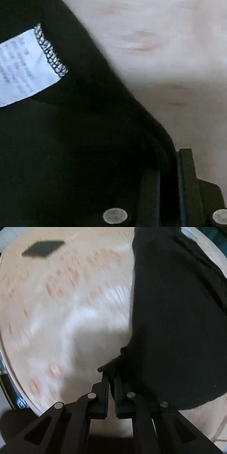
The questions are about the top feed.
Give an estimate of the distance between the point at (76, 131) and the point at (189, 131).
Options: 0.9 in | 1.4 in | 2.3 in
2.3 in
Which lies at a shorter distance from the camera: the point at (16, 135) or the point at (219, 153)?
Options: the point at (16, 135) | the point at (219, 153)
the point at (16, 135)
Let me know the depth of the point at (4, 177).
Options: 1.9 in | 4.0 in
4.0 in
